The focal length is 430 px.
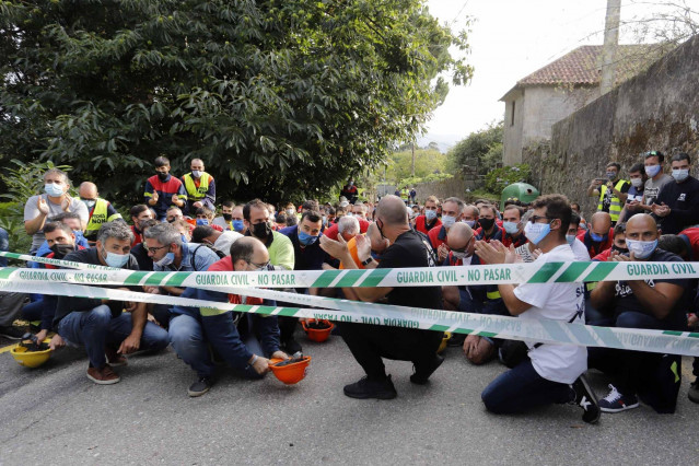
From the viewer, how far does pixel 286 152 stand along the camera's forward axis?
870 centimetres

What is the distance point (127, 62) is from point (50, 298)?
23.3 ft

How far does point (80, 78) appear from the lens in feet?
29.5

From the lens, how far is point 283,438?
265cm

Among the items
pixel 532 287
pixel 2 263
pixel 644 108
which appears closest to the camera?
pixel 532 287

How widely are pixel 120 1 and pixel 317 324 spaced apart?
8.20 metres

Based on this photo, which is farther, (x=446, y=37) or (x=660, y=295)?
(x=446, y=37)

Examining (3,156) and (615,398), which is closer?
(615,398)

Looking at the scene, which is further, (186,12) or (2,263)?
(186,12)

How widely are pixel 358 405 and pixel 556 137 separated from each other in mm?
13857

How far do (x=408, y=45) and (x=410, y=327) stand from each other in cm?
915

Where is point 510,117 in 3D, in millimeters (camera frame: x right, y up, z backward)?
(9282, 6661, -24672)

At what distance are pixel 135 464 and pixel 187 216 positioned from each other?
5.29 m

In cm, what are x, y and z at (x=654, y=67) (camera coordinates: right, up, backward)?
(554, 301, -775)

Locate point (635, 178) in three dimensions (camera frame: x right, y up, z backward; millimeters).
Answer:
(4123, 782, -6172)

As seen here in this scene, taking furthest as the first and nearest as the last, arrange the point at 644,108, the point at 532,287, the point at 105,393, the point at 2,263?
the point at 644,108
the point at 2,263
the point at 105,393
the point at 532,287

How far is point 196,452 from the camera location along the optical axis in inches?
98.7

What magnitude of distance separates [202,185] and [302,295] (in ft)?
15.5

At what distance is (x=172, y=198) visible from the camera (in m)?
6.84

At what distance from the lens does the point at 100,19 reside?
9375 millimetres

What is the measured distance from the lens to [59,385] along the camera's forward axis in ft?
11.2

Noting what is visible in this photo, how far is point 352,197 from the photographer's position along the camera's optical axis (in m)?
13.6

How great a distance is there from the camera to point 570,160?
12758 mm
